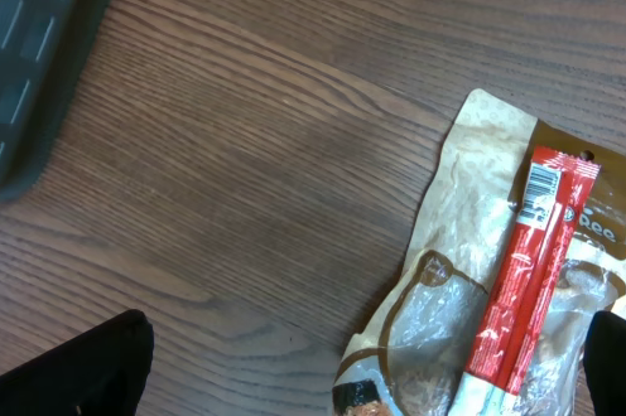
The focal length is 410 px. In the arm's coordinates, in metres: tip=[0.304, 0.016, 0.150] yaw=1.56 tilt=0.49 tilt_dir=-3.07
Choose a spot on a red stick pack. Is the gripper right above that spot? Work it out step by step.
Red stick pack: at (562, 175)
Going straight down, the gripper lands at: (373, 253)
Offset right in the picture: about 0.099 m
Offset up in the picture: about 0.045 m
Picture right, in the arm's axes = (cos(yaw), sin(yaw)) = (cos(1.56), sin(1.56)) = (0.011, 1.000)
Picture up, in the arm's axes = (-sin(yaw), cos(yaw)) = (-1.000, 0.011)
Move = offset right * picture right + offset up * picture up = 0.099 * (0.011, 1.000) + 0.045 * (-1.000, 0.011) = (-0.044, 0.099) m
Target = tip + move = (0.304, 0.016) + (-0.044, 0.099) = (0.260, 0.115) m
Distance to move = sqrt((-0.044)^2 + 0.099^2) = 0.108 m
Lined up (within 0.02 m)? 0.108 >= 0.02, so no
